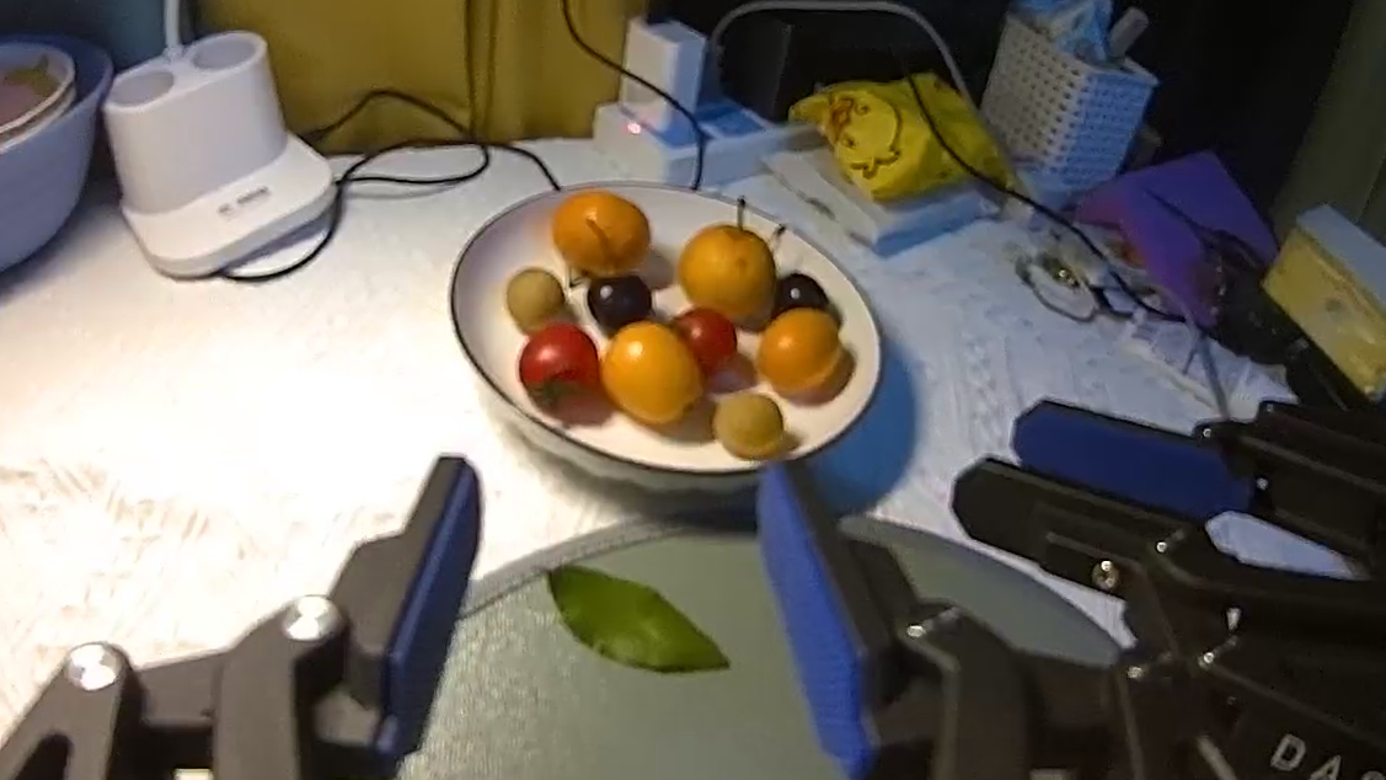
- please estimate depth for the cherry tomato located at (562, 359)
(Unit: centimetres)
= 26.8
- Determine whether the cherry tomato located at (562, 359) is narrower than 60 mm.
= yes
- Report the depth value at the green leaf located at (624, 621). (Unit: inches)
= 8.4
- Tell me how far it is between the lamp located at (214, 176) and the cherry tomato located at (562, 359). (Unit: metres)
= 0.207
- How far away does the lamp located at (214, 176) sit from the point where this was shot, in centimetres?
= 33.3
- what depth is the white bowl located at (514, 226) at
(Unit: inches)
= 13.2
